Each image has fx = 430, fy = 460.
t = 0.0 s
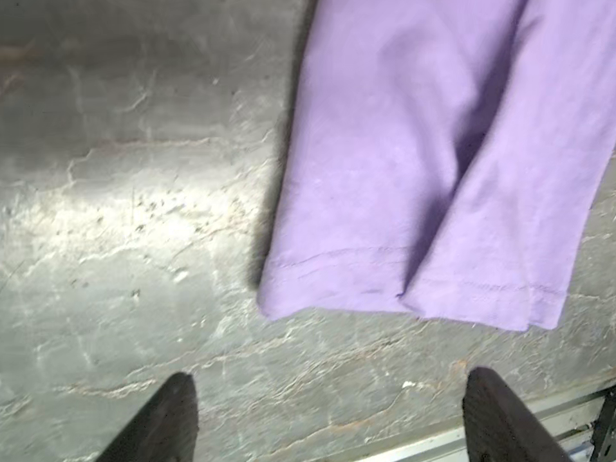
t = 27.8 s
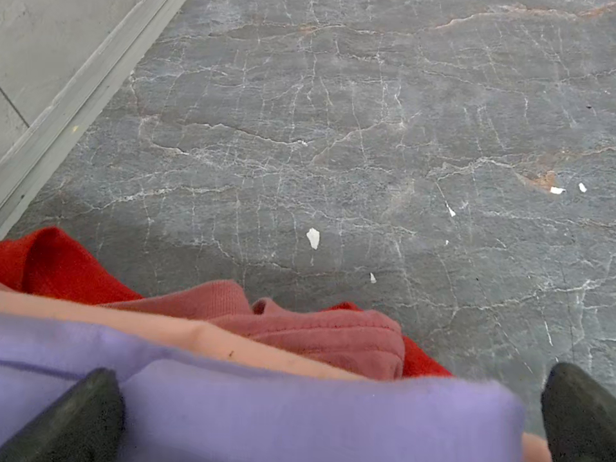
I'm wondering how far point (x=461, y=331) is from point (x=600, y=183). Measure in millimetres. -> about 112 mm
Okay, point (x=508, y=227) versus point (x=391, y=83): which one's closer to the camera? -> point (x=508, y=227)
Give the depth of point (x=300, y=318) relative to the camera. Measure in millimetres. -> about 158 mm
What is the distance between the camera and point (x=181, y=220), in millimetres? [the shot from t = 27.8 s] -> about 223 mm
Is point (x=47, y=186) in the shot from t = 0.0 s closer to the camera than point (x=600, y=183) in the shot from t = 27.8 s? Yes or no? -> yes
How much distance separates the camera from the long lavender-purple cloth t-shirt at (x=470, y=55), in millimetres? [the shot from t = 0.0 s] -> about 179 mm
